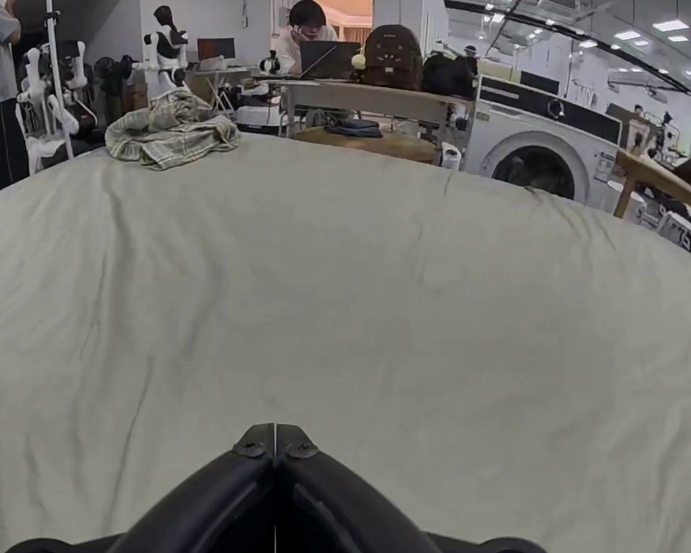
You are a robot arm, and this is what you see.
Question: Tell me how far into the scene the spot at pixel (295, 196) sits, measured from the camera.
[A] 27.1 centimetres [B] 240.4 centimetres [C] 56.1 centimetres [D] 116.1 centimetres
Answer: [C] 56.1 centimetres

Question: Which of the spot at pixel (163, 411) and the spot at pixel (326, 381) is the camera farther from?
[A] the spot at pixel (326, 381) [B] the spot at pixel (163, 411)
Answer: [A] the spot at pixel (326, 381)

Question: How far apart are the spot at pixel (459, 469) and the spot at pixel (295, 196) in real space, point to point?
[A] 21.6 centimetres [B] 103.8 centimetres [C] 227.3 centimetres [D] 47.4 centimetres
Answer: [D] 47.4 centimetres

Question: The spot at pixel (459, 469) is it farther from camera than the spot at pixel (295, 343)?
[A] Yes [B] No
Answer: [B] No

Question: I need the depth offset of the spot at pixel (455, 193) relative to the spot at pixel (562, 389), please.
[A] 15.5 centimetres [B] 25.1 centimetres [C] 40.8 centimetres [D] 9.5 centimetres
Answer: [C] 40.8 centimetres

